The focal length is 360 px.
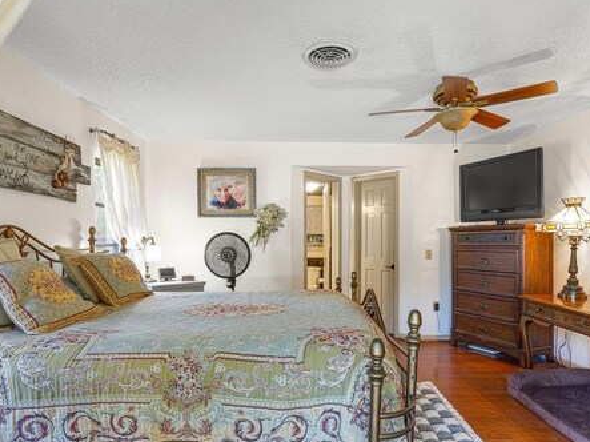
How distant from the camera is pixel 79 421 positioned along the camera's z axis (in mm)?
1342

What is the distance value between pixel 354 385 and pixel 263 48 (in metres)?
1.97

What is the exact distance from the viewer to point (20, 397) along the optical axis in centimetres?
133

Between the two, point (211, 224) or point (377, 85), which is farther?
point (211, 224)

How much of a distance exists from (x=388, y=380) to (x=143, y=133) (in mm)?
3821

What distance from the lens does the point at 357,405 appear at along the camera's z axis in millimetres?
1289

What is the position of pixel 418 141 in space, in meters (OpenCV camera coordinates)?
(1.50, -0.95, 4.38)

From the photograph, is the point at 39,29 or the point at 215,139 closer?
the point at 39,29

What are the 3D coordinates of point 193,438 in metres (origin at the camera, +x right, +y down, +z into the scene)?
(-0.38, 0.82, 1.35)

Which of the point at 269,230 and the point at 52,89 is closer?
the point at 52,89

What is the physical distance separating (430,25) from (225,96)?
168 cm

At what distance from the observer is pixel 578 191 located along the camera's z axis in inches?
131

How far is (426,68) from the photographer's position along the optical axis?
248 centimetres

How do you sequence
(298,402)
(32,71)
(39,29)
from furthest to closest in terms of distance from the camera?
(32,71)
(39,29)
(298,402)

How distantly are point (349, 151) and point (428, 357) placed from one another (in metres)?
2.52

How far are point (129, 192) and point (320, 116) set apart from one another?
6.82ft

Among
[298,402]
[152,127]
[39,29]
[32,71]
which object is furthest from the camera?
[152,127]

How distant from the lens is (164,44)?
7.45 ft

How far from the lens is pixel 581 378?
9.12 ft

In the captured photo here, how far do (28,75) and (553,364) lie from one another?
4.98 metres

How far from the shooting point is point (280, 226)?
442 centimetres

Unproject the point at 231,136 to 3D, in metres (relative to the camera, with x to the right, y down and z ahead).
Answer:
(-0.72, -0.96, 4.23)

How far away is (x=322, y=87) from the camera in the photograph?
9.34 feet
